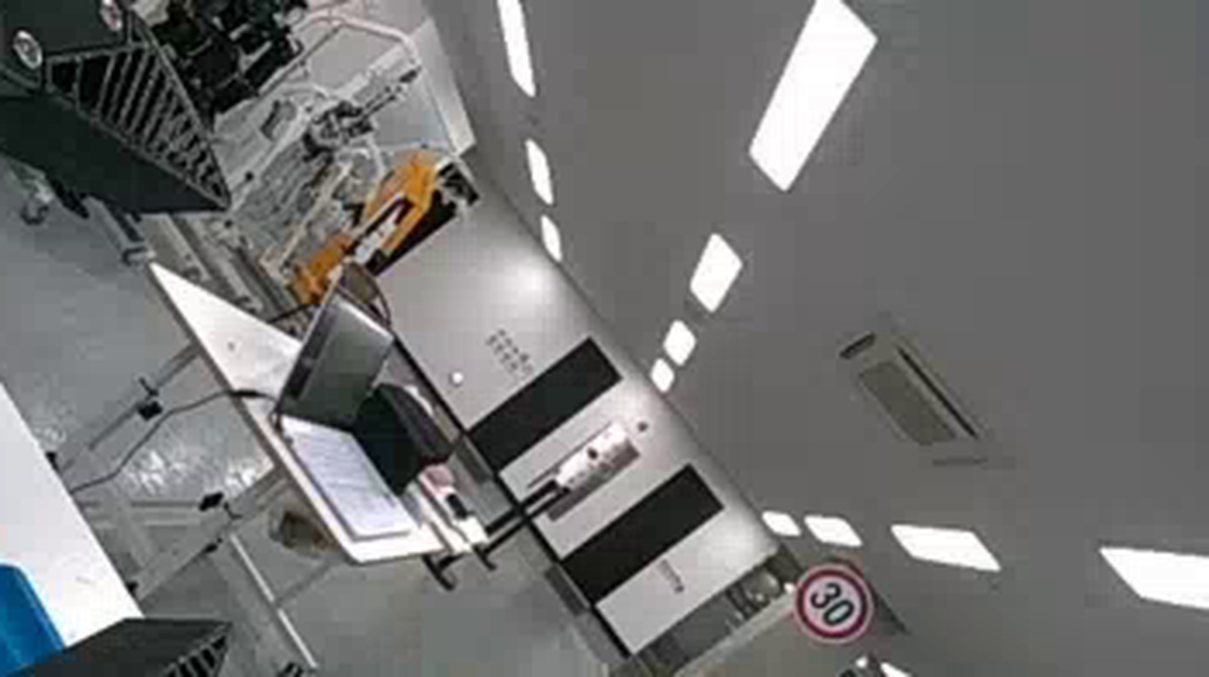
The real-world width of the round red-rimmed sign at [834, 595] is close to 48 cm.
